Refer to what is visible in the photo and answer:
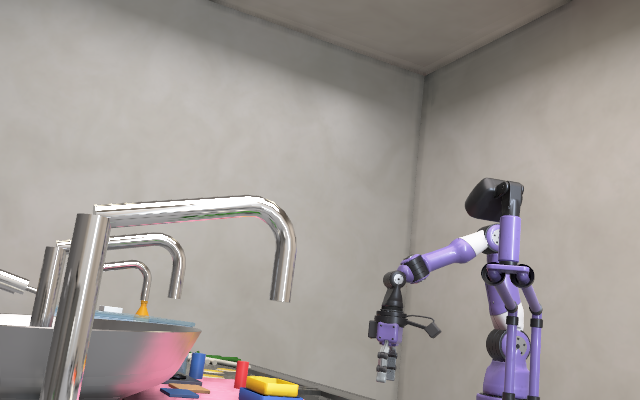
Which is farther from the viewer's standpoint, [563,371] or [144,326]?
[563,371]

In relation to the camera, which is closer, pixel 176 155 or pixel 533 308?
pixel 533 308

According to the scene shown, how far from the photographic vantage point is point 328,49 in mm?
4074

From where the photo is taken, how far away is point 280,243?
0.722m

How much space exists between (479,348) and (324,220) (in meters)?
1.209

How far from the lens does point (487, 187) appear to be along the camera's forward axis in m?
1.024

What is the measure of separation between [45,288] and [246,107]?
109.94 inches

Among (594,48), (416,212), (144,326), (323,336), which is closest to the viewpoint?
(144,326)

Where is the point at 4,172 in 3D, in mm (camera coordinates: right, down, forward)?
(-1591, -139, 3084)

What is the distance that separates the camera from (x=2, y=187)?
307.1 cm

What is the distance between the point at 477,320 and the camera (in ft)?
11.283

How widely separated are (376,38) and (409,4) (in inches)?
18.70

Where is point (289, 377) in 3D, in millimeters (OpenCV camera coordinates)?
(-120, 698, 2405)

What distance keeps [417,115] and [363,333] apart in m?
1.573

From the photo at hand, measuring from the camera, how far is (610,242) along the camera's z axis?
2774mm

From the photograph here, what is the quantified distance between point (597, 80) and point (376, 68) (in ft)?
5.223

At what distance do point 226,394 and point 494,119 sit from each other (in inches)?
106.12

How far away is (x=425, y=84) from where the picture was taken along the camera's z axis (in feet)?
14.406

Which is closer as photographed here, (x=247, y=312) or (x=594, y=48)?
(x=594, y=48)

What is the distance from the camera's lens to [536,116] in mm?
3345

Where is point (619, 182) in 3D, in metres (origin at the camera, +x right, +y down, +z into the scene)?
(1.369, -0.080, 2.794)

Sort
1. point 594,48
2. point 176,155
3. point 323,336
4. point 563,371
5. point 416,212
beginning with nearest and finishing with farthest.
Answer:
point 563,371 < point 594,48 < point 176,155 < point 323,336 < point 416,212

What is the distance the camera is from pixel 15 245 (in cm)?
306.3
